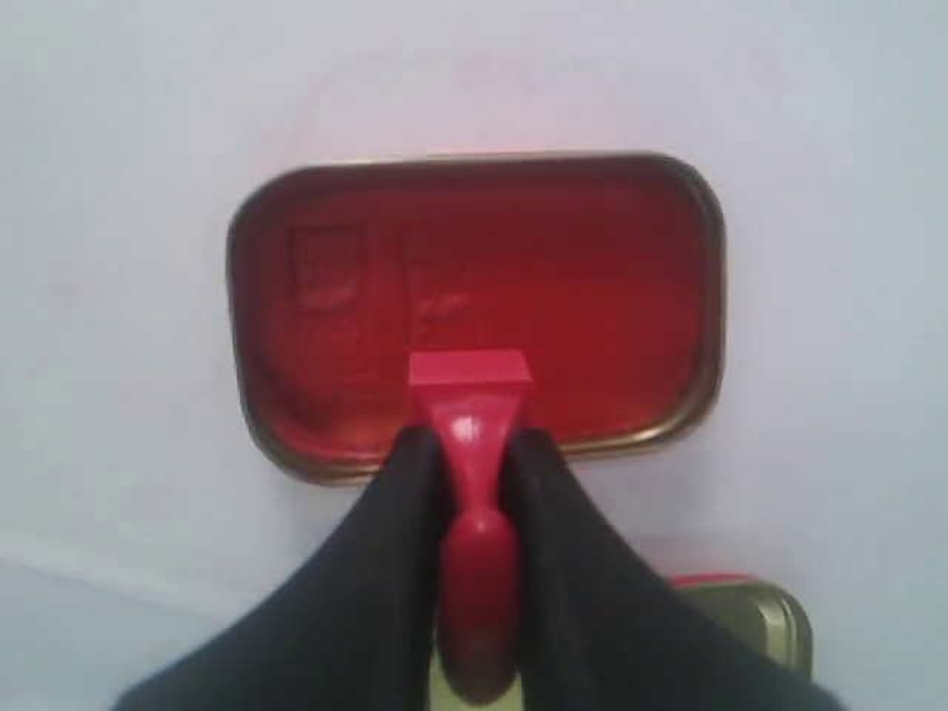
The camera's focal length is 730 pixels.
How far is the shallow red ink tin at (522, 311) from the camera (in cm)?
20.6
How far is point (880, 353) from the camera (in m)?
0.237
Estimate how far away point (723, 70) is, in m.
0.217
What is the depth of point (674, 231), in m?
0.212
